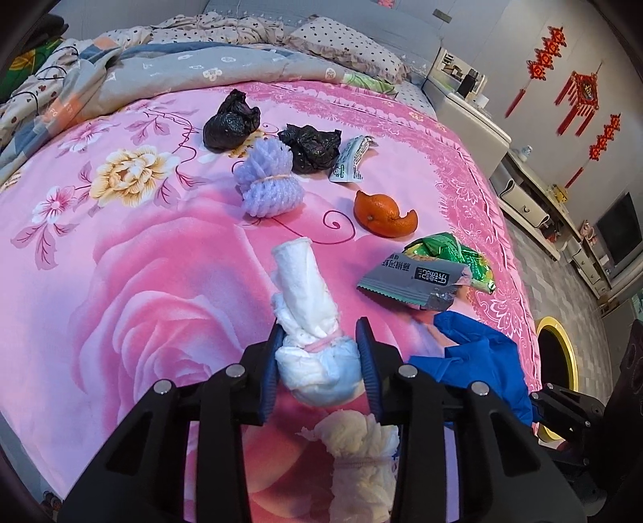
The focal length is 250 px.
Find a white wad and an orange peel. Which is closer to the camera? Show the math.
White wad: at (312, 322), depth ≈ 10.4 cm
Orange peel: at (382, 213), depth ≈ 24.0 cm
Comparison: 10.4 < 24.0
Closer to the camera: white wad
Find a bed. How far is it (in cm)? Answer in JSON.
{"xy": [133, 290], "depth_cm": 13.3}
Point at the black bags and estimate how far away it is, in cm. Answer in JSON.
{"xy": [310, 147], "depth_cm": 25.6}
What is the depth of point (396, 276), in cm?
17.6
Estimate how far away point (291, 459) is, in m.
0.104
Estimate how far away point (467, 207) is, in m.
0.342
